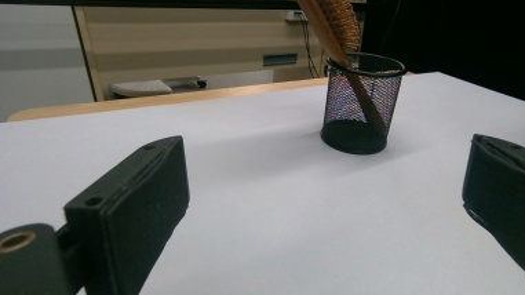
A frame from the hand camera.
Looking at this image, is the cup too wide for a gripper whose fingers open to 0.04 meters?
Yep
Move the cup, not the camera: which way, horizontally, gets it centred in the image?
Left
